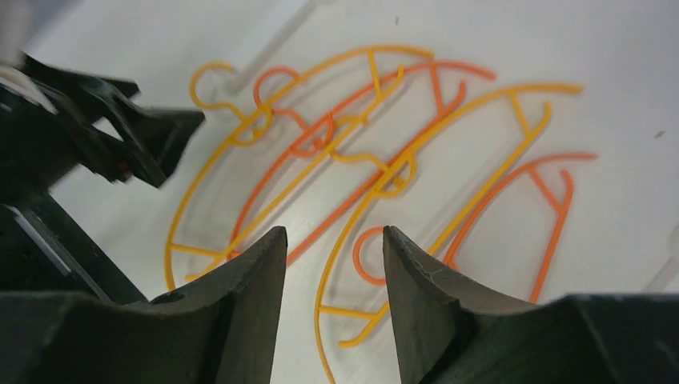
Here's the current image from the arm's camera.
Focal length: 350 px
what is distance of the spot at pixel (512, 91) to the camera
38.5 cm
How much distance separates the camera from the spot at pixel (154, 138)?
27.7 cm
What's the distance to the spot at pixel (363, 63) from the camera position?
41.7 cm
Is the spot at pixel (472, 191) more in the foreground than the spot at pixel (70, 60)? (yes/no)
yes
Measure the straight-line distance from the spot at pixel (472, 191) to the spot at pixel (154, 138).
31.1 cm
